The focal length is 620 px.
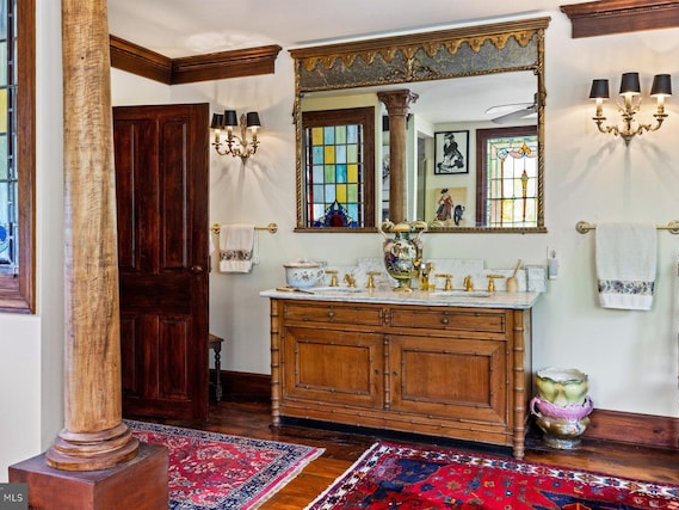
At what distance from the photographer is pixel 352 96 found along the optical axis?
433 cm

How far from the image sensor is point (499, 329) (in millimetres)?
3415

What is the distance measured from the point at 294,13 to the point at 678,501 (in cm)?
333

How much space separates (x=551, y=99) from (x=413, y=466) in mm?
2332

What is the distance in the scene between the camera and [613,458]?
3.42 m

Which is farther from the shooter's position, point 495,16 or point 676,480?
point 495,16

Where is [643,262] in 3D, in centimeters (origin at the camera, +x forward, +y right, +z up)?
(358, 175, -4)

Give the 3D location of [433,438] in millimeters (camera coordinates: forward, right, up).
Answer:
(3596, 548, -1069)

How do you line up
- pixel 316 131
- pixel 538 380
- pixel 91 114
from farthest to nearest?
pixel 316 131 > pixel 538 380 > pixel 91 114

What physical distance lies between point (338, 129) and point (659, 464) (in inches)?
112

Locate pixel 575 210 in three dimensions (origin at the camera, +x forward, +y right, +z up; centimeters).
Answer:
(378, 144, 27)

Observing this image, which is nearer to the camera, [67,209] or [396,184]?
[67,209]

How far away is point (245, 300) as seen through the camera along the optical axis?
4724 mm

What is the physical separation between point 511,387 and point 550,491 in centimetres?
60

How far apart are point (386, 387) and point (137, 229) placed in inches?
76.6

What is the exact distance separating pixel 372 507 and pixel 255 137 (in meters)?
2.83

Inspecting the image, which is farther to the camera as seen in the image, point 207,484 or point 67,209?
point 207,484

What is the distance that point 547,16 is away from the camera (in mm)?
3779

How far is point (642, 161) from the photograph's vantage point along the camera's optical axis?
11.9 ft

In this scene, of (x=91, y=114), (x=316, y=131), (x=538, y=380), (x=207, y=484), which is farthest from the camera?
(x=316, y=131)

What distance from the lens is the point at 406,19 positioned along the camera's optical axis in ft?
12.8

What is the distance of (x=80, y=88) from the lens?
2.13 metres

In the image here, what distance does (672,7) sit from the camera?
3.54 meters
